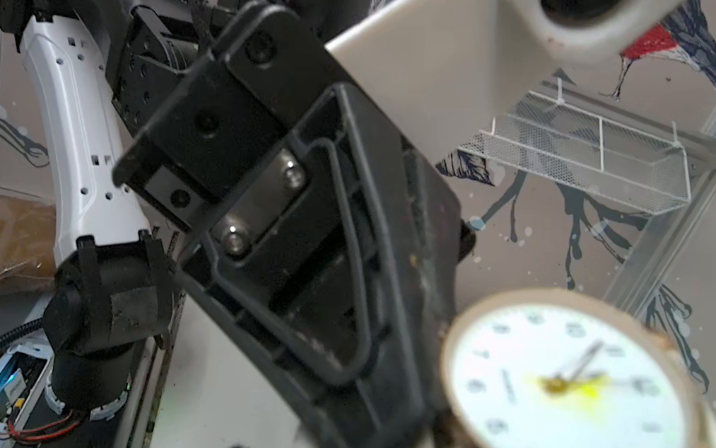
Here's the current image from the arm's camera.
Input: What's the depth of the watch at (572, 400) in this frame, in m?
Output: ~0.067 metres
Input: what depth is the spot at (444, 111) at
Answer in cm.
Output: ~14.7 centimetres
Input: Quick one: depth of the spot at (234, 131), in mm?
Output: ~125 millimetres
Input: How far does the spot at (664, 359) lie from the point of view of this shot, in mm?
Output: ~71 millimetres
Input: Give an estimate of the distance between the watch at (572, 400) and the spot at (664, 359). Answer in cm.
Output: ~1.4 centimetres
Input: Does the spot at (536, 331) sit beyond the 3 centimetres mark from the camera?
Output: Yes
